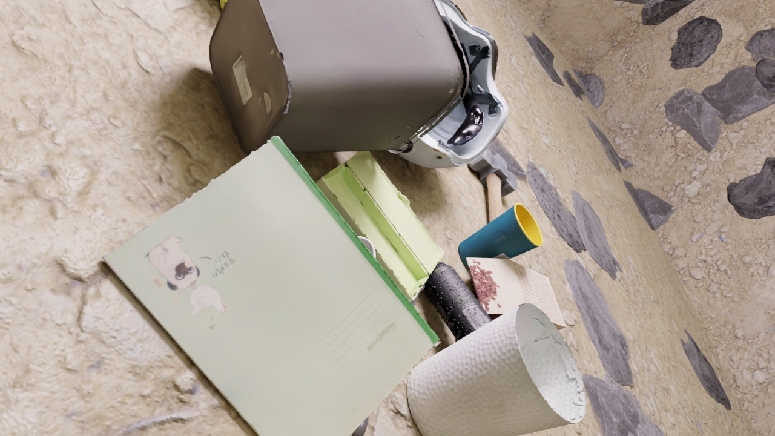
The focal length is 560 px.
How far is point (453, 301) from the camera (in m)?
0.71
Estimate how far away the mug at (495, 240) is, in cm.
91.1
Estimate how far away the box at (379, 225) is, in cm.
71.7
